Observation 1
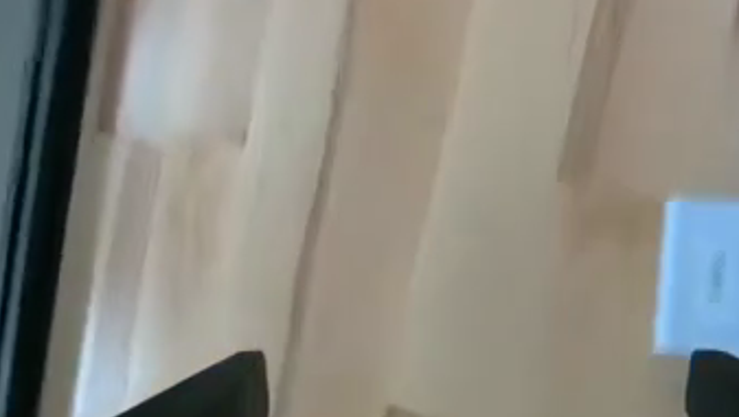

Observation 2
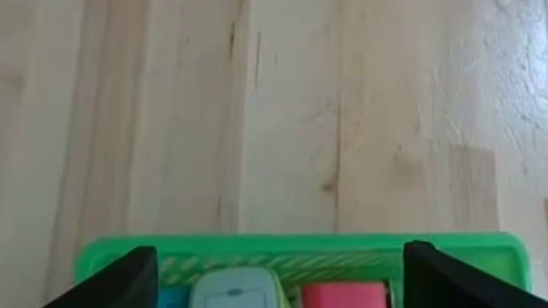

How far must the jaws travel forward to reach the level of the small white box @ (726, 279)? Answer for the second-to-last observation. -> ~9.6 centimeters
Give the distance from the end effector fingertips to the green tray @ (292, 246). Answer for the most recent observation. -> ~5.5 centimeters
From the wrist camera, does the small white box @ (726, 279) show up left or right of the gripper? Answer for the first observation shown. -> right
